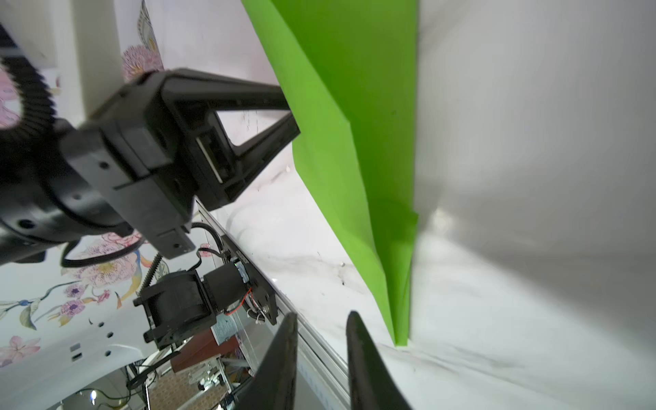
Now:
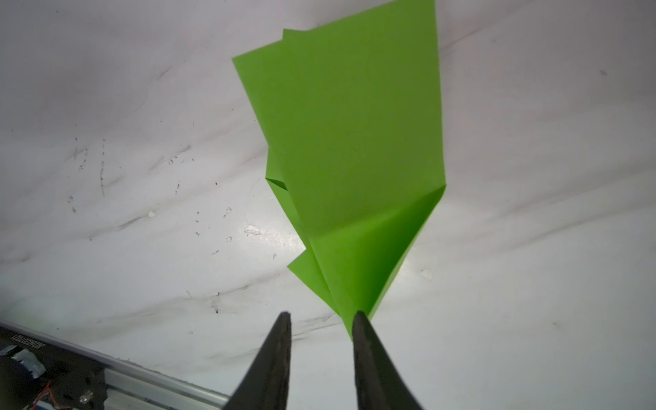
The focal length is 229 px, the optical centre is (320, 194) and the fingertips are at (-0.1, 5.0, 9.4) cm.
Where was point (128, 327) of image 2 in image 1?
[283, 269]
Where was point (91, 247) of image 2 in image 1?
[259, 197]
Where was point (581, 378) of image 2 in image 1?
out of view
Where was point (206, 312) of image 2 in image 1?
[334, 280]
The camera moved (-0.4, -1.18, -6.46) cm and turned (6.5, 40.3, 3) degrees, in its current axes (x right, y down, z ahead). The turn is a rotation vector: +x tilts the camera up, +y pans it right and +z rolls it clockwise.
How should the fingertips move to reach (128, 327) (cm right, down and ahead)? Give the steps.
Same point in image 1: (283, 269)
Lens distortion: small
With the camera's turn undone = (283, 269) rotated by (-6.5, -40.3, -3) degrees = (49, 359)
Parallax in x = 49 - 128 = -79 px
Pixels from centre = 49 - 320 = -271 px
Depth = (focal length · move right - pixels from centre · move ahead) / parallax = (229 · (-0.4) - (-271) · (-6.46)) / (-79) = (-91.6 - 1750.66) / (-79) = -1842.26 / (-79) = 23.3 cm
Right of the camera ≈ -19.5 cm
Down from the camera ≈ 12.8 cm
From the fingertips = (right, down, depth) - fingertips = (-19.5, 12.8, 23.3) - (-0.1, 5.0, 9.4) = (-19.4, 7.8, 13.9) cm
If I closed now, would that point be between the fingertips? no
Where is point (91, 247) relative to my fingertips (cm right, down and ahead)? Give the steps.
Same point in image 1: (259, 197)
Lens distortion: small
With the camera's turn undone = (259, 197) rotated by (-6.5, -40.3, -3) degrees = (-11, 248)
Parallax in x = -11 - 91 = -102 px
Pixels from centre = -11 - 320 = -331 px
Depth = (focal length · move right - pixels from centre · move ahead) / parallax = (229 · (-0.4) - (-331) · (-6.46)) / (-102) = (-91.6 - 2138.26) / (-102) = -2229.86 / (-102) = 21.9 cm
Right of the camera ≈ -21.9 cm
Down from the camera ≈ 4.8 cm
From the fingertips = (right, down, depth) - fingertips = (-21.9, 4.8, 21.9) - (-0.1, 5.0, 9.4) = (-21.8, -0.2, 12.5) cm
If I closed now, would that point be between the fingertips? no
